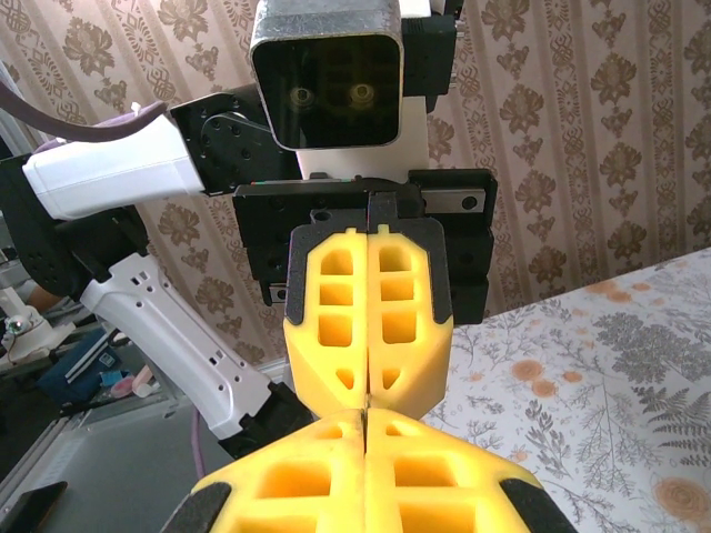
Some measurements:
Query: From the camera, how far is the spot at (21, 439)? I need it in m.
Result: Roughly 0.831 metres
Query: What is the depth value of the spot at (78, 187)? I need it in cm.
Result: Roughly 33.1 centimetres
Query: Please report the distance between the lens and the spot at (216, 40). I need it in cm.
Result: Roughly 59.4 centimetres
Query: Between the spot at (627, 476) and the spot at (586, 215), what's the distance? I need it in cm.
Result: Roughly 45.0 centimetres
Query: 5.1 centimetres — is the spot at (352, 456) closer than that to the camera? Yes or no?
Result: No
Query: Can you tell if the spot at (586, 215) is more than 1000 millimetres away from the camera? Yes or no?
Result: No
